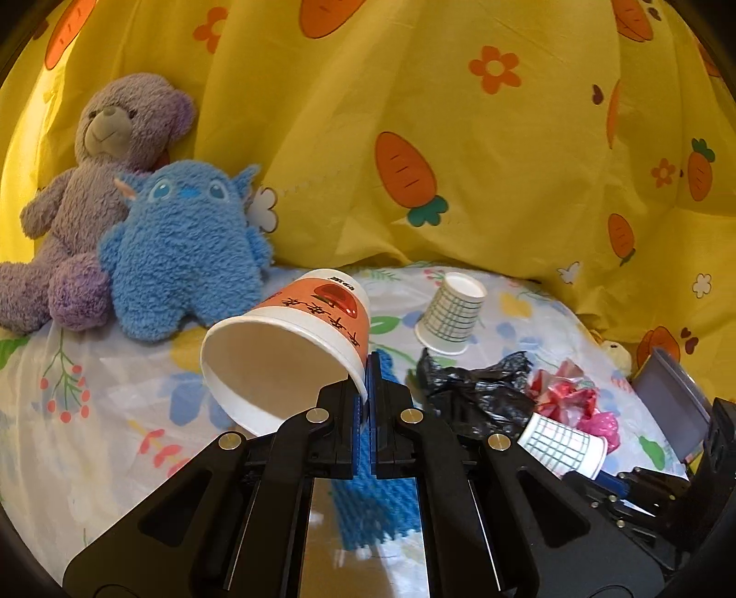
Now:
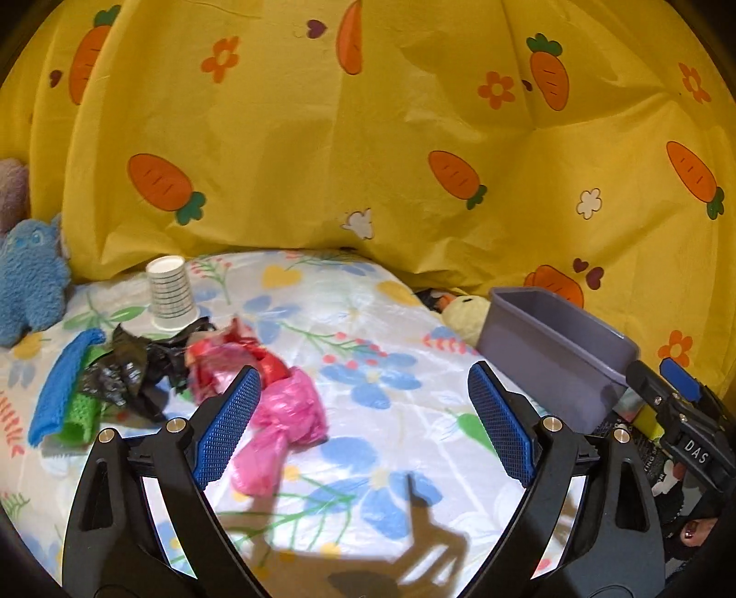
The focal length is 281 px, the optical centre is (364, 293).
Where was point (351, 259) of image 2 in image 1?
[549, 296]
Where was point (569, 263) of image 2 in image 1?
[679, 330]
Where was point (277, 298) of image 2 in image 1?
[520, 328]
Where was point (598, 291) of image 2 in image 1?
[690, 356]
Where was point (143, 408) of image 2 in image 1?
hidden
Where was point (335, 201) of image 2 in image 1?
[567, 249]
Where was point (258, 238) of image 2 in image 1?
[488, 260]
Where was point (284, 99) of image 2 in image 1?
[562, 147]
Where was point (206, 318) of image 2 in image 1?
[520, 353]
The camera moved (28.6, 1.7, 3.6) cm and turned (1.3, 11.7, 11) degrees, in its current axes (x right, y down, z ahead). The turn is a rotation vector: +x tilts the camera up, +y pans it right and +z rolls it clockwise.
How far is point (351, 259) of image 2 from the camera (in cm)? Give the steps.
Same point in image 1: (549, 296)
Lens distortion: too large to triangulate
Estimated depth ≈ 50.4 cm
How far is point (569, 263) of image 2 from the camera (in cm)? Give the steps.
Same point in image 1: (679, 330)
Lens distortion: too large to triangulate
Estimated depth ≈ 46.2 cm
